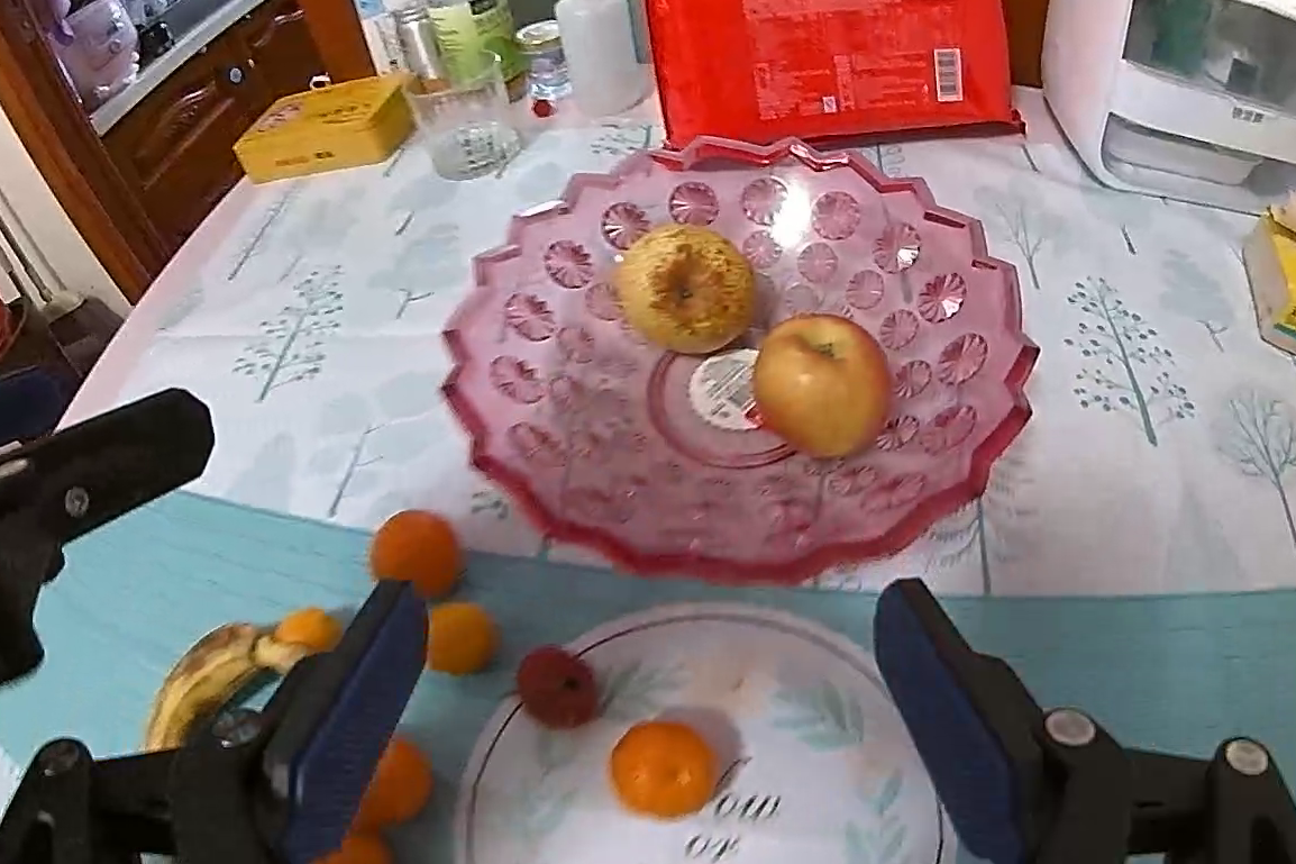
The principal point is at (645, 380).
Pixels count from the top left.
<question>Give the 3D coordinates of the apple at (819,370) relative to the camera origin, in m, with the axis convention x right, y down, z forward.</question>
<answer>(0.072, -0.013, 0.286)</answer>
